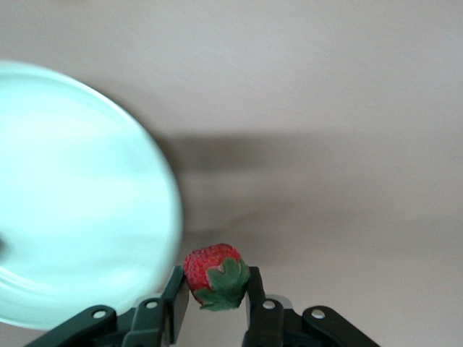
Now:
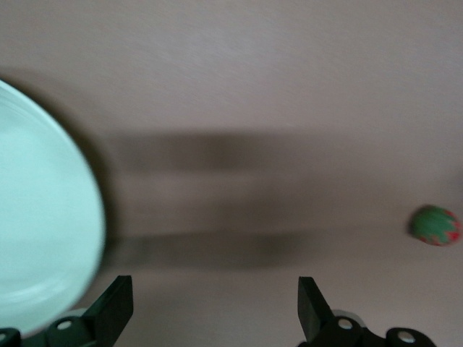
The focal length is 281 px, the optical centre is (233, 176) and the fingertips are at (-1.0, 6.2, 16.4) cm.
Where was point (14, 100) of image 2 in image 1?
[104, 104]
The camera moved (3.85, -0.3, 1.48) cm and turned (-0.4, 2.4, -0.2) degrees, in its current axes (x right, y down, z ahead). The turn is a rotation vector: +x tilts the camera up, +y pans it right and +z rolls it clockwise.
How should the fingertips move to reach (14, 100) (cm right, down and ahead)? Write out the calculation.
Same point in image 1: (104, 104)
Lens distortion: small
With the camera's turn undone = (104, 104) rotated by (0.4, -2.4, 0.2) degrees = (89, 100)
Shift in x = 89 - 14 = 75 px
Pixels from centre = 89 - 233 = -144 px
Depth = (focal length * move right - pixels from centre * move ahead) / shift = (281 * 3.85 - (-144) * 1.48) / 75 = (1081.85 - (-213.12)) / 75 = 1294.97 / 75 = 17.3 cm
Right of the camera = (x - centre x) * depth / focal length = (14 - 233) * 17.3 / 281 = -13.5 cm
Down from the camera = (y - centre y) * depth / focal length = (100 - 176) * 17.3 / 281 = -4.7 cm
Offset = (right, down, depth) - fingertips = (-13.5, -4.7, 17.3) - (-1.0, 6.2, 16.4) = (-12.5, -10.9, 0.9) cm
Would the fingertips close on that exact spot? no
